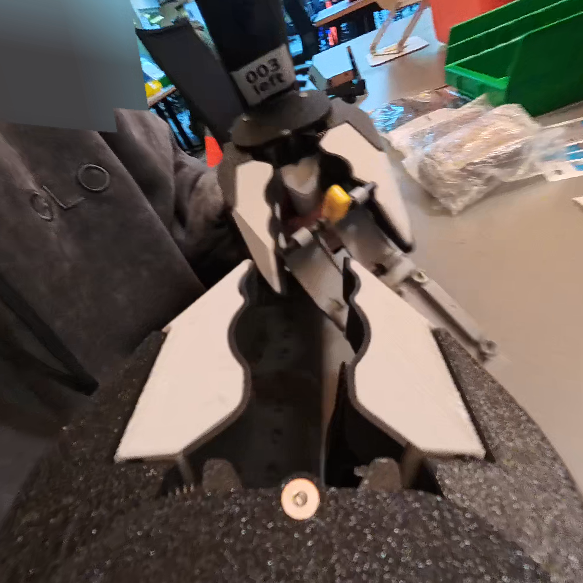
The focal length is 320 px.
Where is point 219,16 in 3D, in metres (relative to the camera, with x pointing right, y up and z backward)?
(-0.039, 0.151, -0.179)

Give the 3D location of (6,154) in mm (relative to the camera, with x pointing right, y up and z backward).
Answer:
(-182, 88, -215)

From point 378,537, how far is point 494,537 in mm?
17

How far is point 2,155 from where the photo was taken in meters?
0.212

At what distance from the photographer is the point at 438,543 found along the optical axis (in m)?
0.045

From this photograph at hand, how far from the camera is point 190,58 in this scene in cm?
118.0

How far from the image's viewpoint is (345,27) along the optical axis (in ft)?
8.756

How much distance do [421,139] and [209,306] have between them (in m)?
0.434

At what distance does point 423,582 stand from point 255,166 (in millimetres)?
207

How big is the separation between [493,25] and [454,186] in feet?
1.331

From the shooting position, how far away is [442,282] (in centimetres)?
27.4

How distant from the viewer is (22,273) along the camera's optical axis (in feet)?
0.678

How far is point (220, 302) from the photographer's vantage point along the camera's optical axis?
0.105m

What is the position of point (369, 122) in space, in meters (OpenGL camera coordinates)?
(0.049, 0.103, -0.195)

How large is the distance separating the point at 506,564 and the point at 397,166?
0.487 metres

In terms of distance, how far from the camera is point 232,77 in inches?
8.42

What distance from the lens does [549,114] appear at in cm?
41.0
